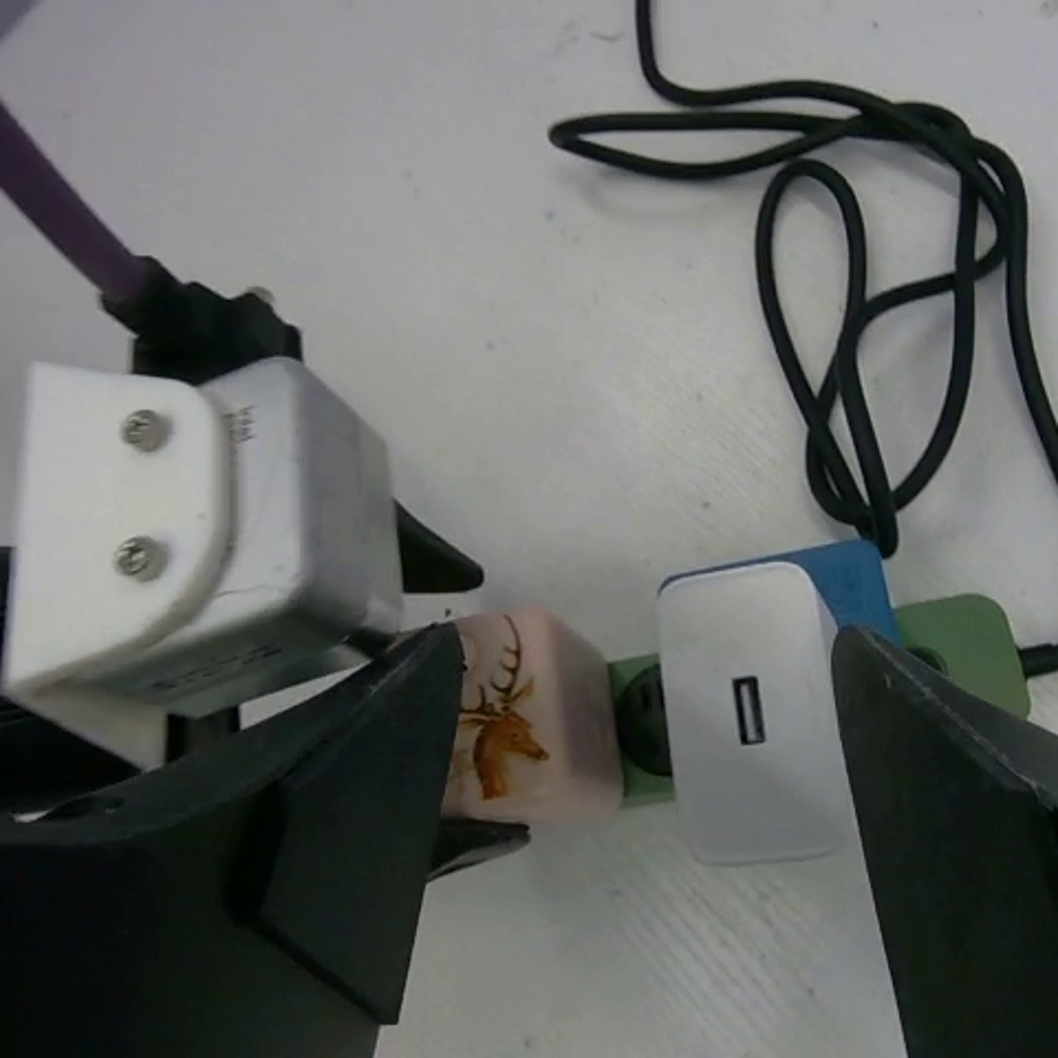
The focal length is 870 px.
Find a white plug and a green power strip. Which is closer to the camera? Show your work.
White plug: at (746, 629), depth ≈ 17.1 cm
Green power strip: at (959, 633), depth ≈ 26.9 cm
Depths: 17.1 < 26.9
Answer: white plug
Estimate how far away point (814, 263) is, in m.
0.34
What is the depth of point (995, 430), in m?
0.31
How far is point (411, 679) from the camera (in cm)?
12.3
